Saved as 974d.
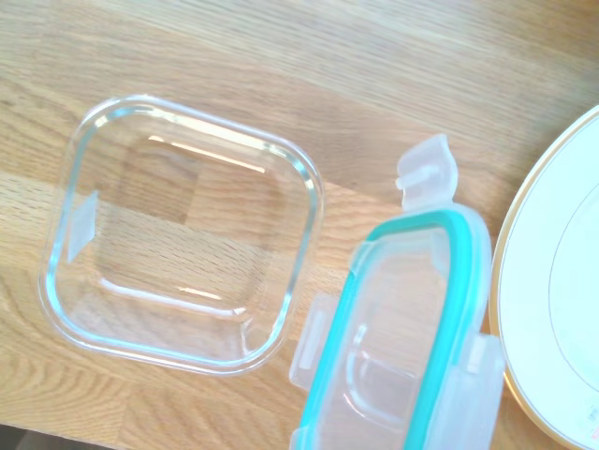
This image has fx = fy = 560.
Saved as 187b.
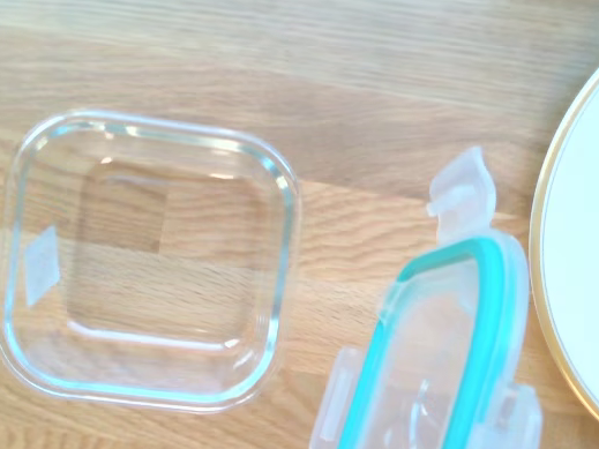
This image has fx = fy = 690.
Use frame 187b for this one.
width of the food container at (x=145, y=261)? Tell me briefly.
My estimate is 5.7 in.
